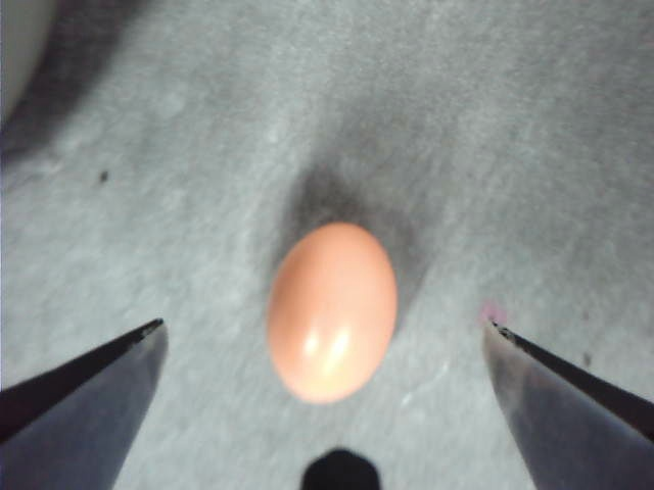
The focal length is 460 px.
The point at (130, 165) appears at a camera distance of 185 mm.
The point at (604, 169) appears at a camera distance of 169 mm.
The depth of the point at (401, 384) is 180 mm.
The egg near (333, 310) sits 145 mm from the camera.
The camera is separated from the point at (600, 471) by 88 mm.
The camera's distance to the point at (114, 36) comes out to 182 mm.
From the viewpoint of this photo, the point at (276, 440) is 185 mm away.
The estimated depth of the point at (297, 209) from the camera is 180 mm.
